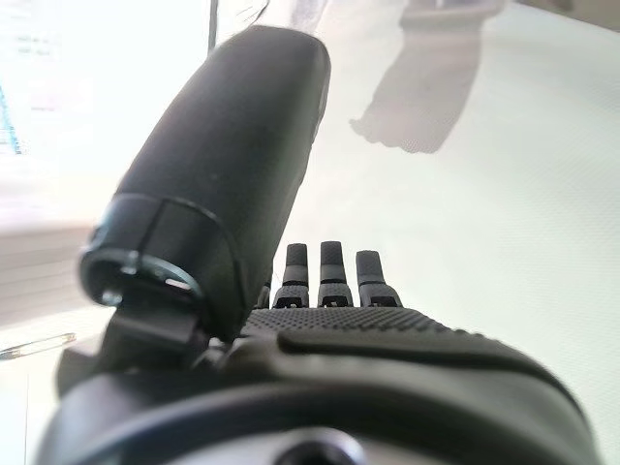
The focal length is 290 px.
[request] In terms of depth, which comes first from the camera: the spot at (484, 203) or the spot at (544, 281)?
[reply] spot at (544, 281)
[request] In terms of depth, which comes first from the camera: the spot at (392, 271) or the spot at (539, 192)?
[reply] spot at (539, 192)
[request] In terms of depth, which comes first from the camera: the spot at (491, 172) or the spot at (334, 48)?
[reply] spot at (491, 172)
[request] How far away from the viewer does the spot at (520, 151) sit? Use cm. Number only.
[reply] 28.9
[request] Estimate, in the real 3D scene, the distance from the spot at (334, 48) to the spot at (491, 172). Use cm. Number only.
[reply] 34.0
